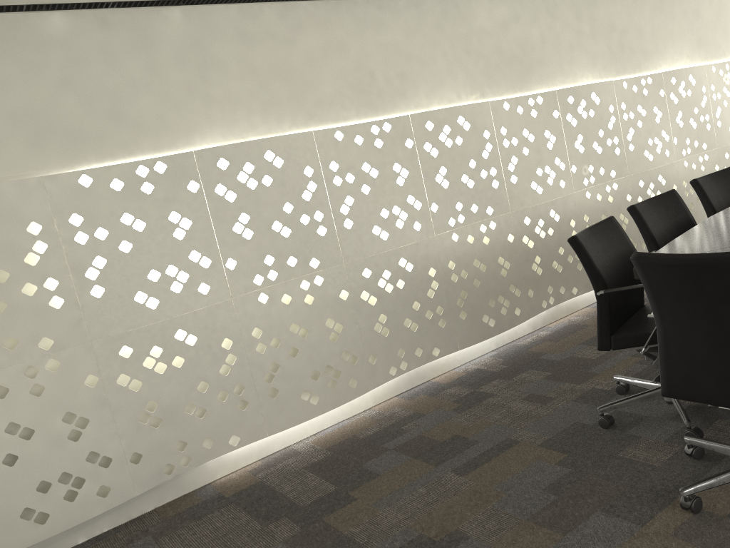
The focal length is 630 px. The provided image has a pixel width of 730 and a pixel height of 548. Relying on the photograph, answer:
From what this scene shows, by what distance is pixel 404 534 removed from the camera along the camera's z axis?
6.65 ft

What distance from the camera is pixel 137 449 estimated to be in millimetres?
2549

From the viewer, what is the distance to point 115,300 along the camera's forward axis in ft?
8.18

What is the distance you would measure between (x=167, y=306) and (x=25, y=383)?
583 millimetres

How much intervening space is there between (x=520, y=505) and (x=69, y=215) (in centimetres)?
194

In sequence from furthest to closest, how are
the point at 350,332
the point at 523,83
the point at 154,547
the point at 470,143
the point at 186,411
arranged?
the point at 523,83 → the point at 470,143 → the point at 350,332 → the point at 186,411 → the point at 154,547

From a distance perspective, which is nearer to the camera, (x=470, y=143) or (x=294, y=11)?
(x=294, y=11)

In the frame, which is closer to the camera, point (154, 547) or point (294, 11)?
point (154, 547)

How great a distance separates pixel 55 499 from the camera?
7.77 feet

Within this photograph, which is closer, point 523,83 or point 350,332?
point 350,332

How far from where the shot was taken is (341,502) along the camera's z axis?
233 centimetres

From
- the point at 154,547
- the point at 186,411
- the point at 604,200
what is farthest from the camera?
the point at 604,200

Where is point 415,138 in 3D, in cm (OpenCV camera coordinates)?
(27, -72, 333)

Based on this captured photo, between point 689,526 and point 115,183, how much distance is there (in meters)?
2.33

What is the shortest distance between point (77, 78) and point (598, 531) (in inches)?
96.3

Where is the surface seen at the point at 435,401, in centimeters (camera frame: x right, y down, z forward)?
(35, 63, 312)

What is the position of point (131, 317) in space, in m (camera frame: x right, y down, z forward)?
(-0.93, 0.17, 2.52)

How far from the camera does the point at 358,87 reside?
3.21m

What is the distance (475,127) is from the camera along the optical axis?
3556 millimetres

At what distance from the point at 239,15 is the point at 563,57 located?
2223 millimetres

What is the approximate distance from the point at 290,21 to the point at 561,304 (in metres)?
2.37

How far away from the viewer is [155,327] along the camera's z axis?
2567mm

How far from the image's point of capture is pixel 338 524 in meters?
2.18
